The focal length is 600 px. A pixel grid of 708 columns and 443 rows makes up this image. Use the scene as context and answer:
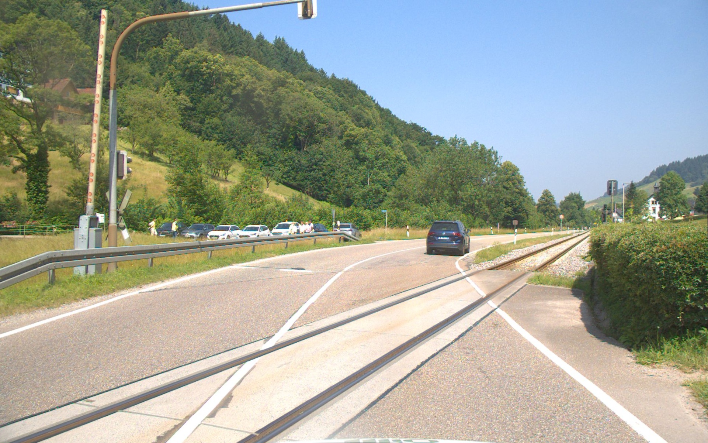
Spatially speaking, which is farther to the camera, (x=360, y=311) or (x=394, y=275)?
(x=394, y=275)

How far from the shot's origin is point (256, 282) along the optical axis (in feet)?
43.3

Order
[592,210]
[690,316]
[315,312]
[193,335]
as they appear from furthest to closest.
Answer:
[592,210], [315,312], [193,335], [690,316]

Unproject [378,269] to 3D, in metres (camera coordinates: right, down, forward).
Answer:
(0.56, 1.45, 17.70)

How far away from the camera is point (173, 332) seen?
301 inches

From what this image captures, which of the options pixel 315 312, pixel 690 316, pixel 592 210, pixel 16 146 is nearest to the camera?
pixel 690 316

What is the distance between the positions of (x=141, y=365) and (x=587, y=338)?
17.5ft

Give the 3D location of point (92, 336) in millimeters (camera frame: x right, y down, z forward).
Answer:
(-3271, 1380, 7288)

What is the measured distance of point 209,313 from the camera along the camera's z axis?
9.21 metres

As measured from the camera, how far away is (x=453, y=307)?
33.5 ft

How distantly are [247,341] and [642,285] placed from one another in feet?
16.1

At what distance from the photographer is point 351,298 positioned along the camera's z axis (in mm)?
11197

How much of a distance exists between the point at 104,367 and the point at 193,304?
4.06 meters

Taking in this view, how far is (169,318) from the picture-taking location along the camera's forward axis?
8600mm

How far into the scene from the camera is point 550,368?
602 centimetres

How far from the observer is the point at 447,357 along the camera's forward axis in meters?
6.44

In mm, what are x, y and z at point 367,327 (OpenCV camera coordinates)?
(104, 1432, 8175)

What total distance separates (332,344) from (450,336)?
5.22 feet

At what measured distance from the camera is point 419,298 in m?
11.3

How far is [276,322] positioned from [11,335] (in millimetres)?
3298

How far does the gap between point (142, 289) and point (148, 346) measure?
4908 mm

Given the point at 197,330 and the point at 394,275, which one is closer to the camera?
the point at 197,330
